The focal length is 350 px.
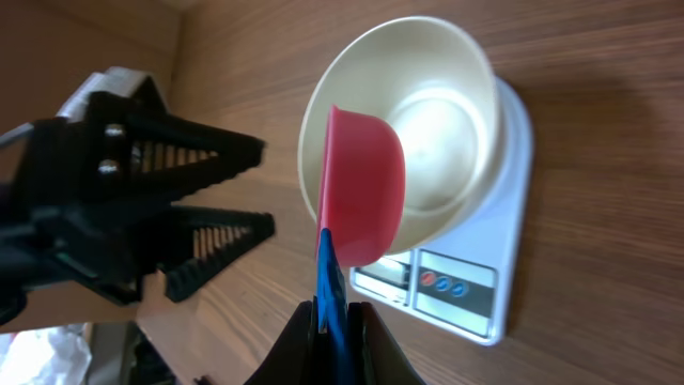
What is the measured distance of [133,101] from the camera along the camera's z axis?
0.161 m

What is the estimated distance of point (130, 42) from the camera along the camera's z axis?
0.779 metres

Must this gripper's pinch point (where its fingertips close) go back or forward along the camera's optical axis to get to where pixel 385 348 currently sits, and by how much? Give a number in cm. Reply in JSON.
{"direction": "back", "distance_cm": 2.8}

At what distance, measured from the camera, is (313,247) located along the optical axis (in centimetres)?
43.0

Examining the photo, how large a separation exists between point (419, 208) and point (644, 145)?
15.2 cm

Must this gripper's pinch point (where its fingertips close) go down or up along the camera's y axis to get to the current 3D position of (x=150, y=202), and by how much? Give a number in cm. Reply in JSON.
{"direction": "up", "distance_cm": 3.0}

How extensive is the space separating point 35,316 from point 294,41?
0.795 metres

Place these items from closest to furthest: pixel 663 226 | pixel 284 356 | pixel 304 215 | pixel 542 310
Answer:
pixel 284 356
pixel 663 226
pixel 542 310
pixel 304 215

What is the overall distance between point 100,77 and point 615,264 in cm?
35.7

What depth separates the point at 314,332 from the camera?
0.257 feet

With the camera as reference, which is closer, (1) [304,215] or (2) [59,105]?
(1) [304,215]

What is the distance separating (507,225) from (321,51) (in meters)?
0.331

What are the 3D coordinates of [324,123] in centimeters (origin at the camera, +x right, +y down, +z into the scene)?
(-1.2, -6.0, 30.7)

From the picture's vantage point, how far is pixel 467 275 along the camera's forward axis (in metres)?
0.270

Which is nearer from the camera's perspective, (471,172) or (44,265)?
(44,265)

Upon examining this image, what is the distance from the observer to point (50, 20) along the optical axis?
0.679 metres

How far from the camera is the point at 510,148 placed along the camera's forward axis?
0.801 ft

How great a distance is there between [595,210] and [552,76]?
105mm

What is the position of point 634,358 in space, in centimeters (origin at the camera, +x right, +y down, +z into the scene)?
(18.5, 10.4, 21.5)

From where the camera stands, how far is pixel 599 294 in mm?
229

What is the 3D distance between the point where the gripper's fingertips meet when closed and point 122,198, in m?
0.102

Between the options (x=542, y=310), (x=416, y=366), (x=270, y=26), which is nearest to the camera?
(x=542, y=310)

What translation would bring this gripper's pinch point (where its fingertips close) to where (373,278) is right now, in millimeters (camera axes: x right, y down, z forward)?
(34, 50, 244)

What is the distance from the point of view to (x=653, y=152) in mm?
218

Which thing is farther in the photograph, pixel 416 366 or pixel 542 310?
pixel 416 366

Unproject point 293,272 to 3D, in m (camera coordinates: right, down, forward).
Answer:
(-0.059, 0.105, 0.454)

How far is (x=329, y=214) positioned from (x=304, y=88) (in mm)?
378
